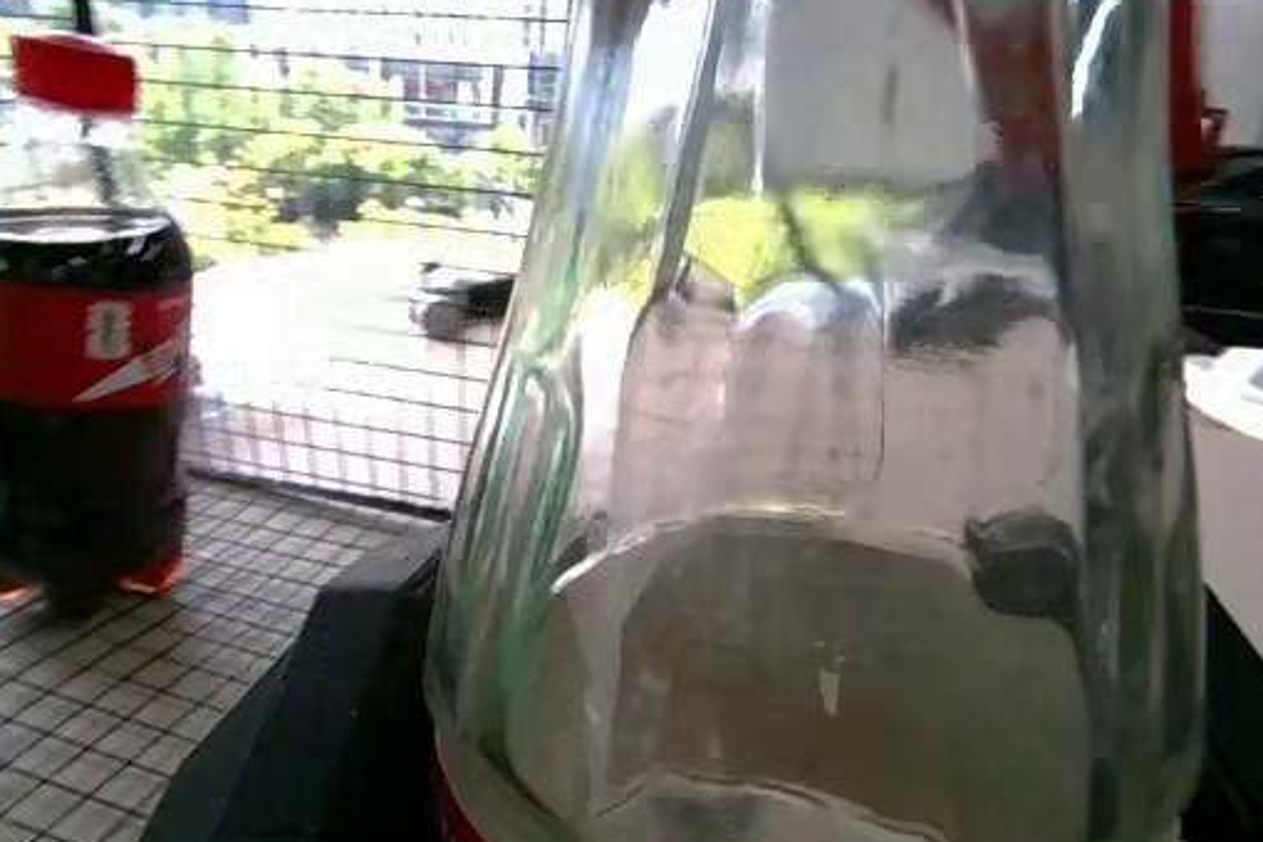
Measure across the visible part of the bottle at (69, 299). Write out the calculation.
Real size ≈ 15.6 cm
Endpoints: (69, 35), (69, 612)
Size in pixels = 612 - 35 = 577 px
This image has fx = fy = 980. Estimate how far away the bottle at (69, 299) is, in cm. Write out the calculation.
Depth = focal length × real size / size in pixels = 980 × 15.6 / 577 = 26.5 cm
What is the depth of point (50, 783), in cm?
22.2
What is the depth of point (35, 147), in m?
0.25
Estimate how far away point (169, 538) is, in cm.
29.4
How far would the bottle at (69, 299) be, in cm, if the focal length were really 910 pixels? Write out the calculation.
Depth = focal length × real size / size in pixels = 910 × 15.6 / 577 = 24.6 cm
